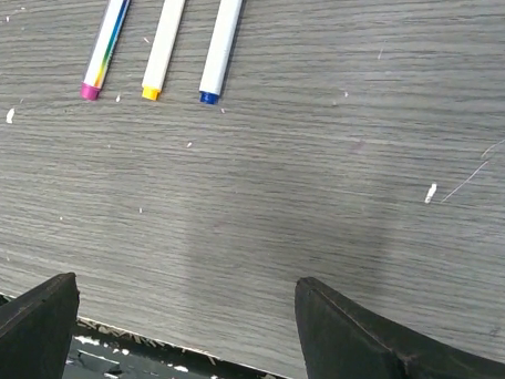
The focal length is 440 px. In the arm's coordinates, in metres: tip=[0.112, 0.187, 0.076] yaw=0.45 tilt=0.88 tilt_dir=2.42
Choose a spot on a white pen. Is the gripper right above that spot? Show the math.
White pen: pixel (173, 17)
Going straight down, the gripper lands at: (249, 257)
Error right in the picture ≈ -0.036 m
Error up in the picture ≈ 0.117 m
Picture right, in the arm's axes = (cos(yaw), sin(yaw)) = (cos(0.45), sin(0.45)) = (0.900, 0.435)
Picture up, in the arm's axes = (-sin(yaw), cos(yaw)) = (-0.435, 0.900)
Move = error right × picture right + error up × picture up = -0.036 × (0.900, 0.435) + 0.117 × (-0.435, 0.900) = (-0.083, 0.090) m
New position = tip + move = (0.112, 0.187) + (-0.083, 0.090) = (0.029, 0.277) m
Distance to move = √((-0.083)² + 0.090²) = 0.122 m
Lined up (within 0.02 m)? 0.122 ≥ 0.02, so no
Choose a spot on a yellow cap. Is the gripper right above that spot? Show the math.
Yellow cap: pixel (151, 94)
Going straight down, the gripper lands at: (249, 257)
Error right in the picture ≈ -0.049 m
Error up in the picture ≈ 0.081 m
Picture right, in the arm's axes = (cos(yaw), sin(yaw)) = (cos(0.45), sin(0.45)) = (0.900, 0.435)
Picture up, in the arm's axes = (-sin(yaw), cos(yaw)) = (-0.435, 0.900)
Move = error right × picture right + error up × picture up = -0.049 × (0.900, 0.435) + 0.081 × (-0.435, 0.900) = (-0.079, 0.052) m
New position = tip + move = (0.112, 0.187) + (-0.079, 0.052) = (0.033, 0.239) m
Distance to move = √((-0.079)² + 0.052²) = 0.095 m
Lined up (within 0.02 m)? 0.095 ≥ 0.02, so no
